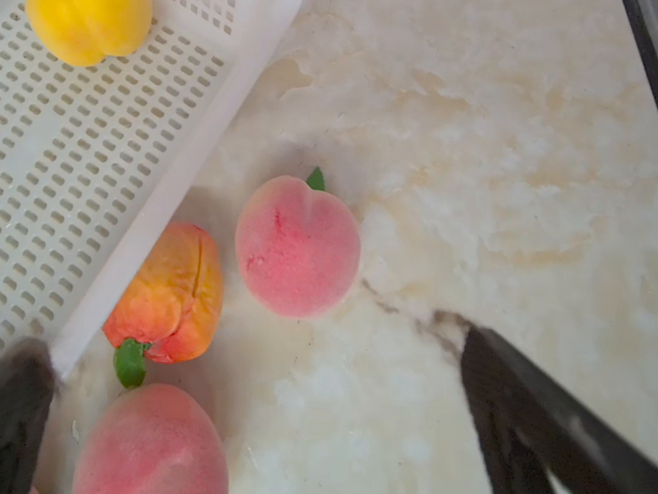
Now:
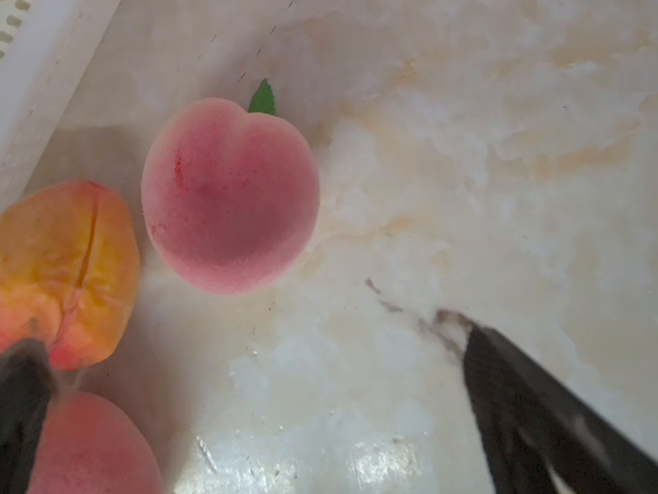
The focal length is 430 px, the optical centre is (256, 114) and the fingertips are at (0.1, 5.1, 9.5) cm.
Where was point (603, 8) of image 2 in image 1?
[564, 148]
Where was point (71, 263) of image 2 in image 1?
[188, 278]
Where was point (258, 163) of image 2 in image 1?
[327, 223]
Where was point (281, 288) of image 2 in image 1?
[319, 328]
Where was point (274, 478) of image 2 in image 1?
[303, 483]
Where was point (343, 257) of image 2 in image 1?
[367, 310]
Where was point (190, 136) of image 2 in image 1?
[284, 200]
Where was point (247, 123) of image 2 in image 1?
[316, 196]
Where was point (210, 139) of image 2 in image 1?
[296, 203]
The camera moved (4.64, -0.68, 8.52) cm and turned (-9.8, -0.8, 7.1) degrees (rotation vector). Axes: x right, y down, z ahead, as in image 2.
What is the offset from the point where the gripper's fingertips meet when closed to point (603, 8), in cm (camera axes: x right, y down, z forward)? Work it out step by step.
Match in image 1: (564, 148)
Lens distortion: small
Without the rotation = (564, 148) rotated by (9.8, 0.8, -7.1) degrees = (573, 35)
Shift in x = 573 - 603 = -30 px
Pixels from centre = 573 - 256 = 317 px
Depth = (focal length * move right - pixels from centre * move ahead) / shift = (430 * 4.64 - 317 * 8.52) / (-30) = (1995.2 - 2700.84) / (-30) = -705.64 / (-30) = 23.5 cm
Right of the camera ≈ 19.1 cm
Down from the camera ≈ -5.4 cm
Offset = (right, down, depth) - fingertips = (19.1, -5.4, 23.5) - (0.1, 5.1, 9.5) = (19.0, -10.5, 14.0) cm
Between the fingers? no
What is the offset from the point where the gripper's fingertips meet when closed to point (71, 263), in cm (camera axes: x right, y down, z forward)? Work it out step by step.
Match in image 1: (188, 278)
Lens distortion: small
Without the rotation = (188, 278) rotated by (9.8, 0.8, -7.1) degrees = (213, 204)
Shift in x = 213 - 71 = 142 px
Pixels from centre = 213 - 256 = -43 px
Depth = (focal length * move right - pixels from centre * move ahead) / shift = (430 * 4.64 - (-43) * 8.52) / 142 = (1995.2 - (-366.36)) / 142 = 2361.56 / 142 = 16.6 cm
Right of the camera ≈ -7.2 cm
Down from the camera ≈ 5.4 cm
Offset = (right, down, depth) - fingertips = (-7.2, 5.4, 16.6) - (0.1, 5.1, 9.5) = (-7.3, 0.3, 7.1) cm
Between the fingers? no
